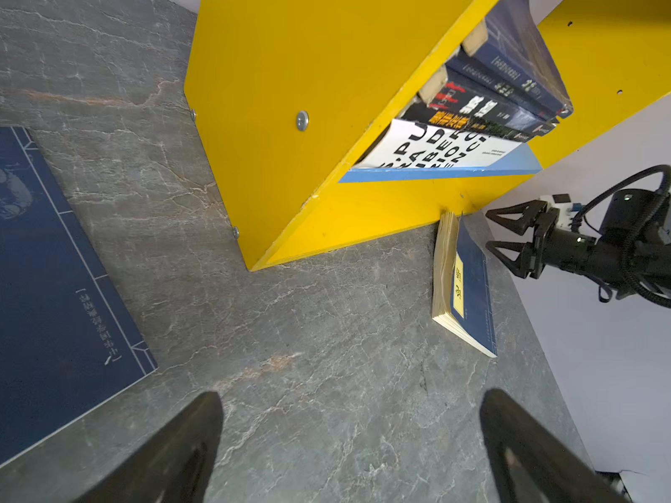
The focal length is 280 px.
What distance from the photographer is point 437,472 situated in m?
0.28

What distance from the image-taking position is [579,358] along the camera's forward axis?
20.18 inches

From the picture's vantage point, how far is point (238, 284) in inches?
9.96

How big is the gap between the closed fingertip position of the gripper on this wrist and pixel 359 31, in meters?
0.15

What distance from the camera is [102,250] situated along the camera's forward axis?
0.21 metres

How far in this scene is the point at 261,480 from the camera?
20.5 cm

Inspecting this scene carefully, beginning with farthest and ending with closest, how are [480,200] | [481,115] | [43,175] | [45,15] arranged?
[480,200] > [45,15] > [43,175] > [481,115]

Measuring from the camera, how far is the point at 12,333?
0.16 meters

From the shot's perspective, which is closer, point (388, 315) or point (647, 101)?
point (388, 315)

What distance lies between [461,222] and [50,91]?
0.54 m

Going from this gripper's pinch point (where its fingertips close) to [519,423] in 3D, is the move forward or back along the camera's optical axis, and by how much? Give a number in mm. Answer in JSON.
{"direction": "back", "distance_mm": 20}

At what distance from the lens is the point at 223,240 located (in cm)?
26.2

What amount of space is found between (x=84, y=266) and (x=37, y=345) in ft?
0.16

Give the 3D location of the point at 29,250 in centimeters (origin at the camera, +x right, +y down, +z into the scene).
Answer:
(-18.5, -0.1, 17.8)

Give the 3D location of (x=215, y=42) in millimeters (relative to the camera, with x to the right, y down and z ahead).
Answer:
(-97, -160, 232)

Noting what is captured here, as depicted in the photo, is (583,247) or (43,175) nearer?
(43,175)

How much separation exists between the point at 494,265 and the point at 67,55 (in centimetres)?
65.7

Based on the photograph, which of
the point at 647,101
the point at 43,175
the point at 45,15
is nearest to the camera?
the point at 43,175

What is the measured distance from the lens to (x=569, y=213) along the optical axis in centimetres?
45.5

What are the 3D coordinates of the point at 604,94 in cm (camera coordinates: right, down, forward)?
(40.8, -22.2, 40.6)

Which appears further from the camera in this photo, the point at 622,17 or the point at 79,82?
the point at 622,17

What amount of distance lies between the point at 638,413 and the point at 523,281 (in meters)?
0.26

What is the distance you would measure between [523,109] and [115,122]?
322mm

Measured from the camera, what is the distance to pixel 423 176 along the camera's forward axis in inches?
9.25

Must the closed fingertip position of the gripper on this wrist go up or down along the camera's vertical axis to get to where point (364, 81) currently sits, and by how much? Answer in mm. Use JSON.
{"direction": "up", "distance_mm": 124}

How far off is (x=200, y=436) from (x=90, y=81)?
31.0 cm

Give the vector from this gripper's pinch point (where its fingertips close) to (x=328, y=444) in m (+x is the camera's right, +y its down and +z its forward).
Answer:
(-0.009, 0.102, 0.145)
